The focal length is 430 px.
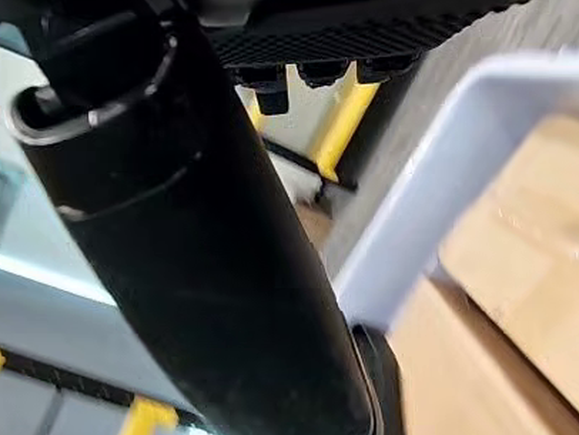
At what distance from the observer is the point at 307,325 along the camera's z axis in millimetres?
74

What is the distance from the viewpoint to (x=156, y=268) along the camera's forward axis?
60 mm

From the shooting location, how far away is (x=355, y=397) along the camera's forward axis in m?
0.09

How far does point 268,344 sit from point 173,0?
5.3 cm

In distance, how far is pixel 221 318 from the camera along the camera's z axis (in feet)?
0.22

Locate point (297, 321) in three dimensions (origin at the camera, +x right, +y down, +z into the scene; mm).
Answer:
(1, 17, 72)

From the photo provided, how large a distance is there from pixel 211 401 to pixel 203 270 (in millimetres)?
28

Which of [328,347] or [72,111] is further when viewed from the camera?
[328,347]

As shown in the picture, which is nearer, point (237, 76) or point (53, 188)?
point (53, 188)

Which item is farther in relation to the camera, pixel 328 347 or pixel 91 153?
pixel 328 347

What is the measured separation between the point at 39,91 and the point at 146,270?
0.092 feet

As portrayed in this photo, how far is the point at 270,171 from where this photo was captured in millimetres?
66

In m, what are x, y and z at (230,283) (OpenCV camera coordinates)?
(-0.009, 0.010, 0.064)

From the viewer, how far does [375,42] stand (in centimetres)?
7.7

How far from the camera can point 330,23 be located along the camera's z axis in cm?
6.7

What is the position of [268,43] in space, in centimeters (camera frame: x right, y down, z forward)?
(-0.4, -3.0, 7.3)

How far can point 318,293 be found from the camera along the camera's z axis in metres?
0.07

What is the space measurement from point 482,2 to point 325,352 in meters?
0.06

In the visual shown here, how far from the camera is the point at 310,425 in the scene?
0.08 meters

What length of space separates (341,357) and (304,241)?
0.95 inches
